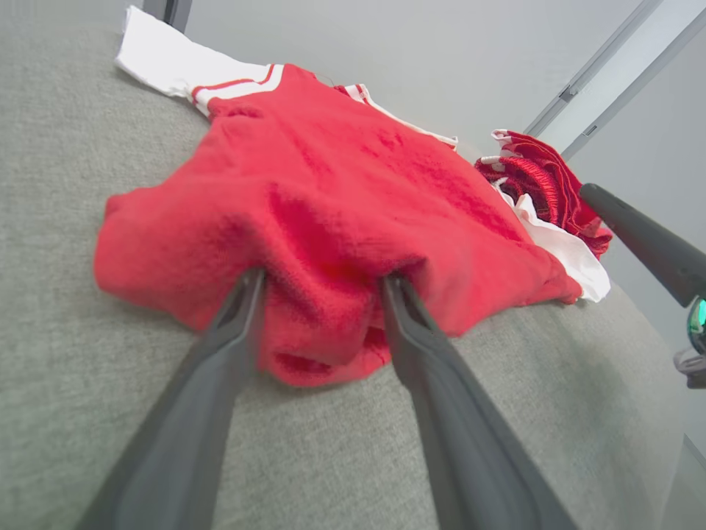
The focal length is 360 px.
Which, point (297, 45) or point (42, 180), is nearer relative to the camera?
point (42, 180)

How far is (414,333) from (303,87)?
0.855ft

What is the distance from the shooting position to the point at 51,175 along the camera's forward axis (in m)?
0.128

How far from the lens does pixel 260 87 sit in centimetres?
24.7

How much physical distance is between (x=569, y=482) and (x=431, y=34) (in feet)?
2.613

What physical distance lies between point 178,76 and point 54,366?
187mm

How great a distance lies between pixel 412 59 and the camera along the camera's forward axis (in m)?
0.751

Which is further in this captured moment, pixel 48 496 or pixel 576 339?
pixel 576 339

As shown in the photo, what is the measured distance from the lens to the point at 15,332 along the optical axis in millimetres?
93

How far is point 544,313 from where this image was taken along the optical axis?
11.23 inches

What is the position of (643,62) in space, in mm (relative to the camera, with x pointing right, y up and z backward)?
(742, 518, -905)

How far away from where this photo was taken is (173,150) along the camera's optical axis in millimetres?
172

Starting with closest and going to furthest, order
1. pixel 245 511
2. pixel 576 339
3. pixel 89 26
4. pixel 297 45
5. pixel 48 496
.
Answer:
pixel 48 496 → pixel 245 511 → pixel 89 26 → pixel 576 339 → pixel 297 45

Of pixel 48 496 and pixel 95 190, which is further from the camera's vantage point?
pixel 95 190

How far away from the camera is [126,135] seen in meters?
0.163

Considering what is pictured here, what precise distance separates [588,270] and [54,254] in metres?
0.362

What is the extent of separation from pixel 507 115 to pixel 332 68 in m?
0.592

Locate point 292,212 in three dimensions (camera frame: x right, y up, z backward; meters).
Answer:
(-0.018, 0.016, -0.106)

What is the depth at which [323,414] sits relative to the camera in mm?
134

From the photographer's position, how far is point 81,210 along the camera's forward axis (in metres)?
0.126

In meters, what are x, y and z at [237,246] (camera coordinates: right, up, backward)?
(-0.033, 0.005, -0.102)

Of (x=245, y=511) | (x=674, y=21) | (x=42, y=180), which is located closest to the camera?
(x=245, y=511)
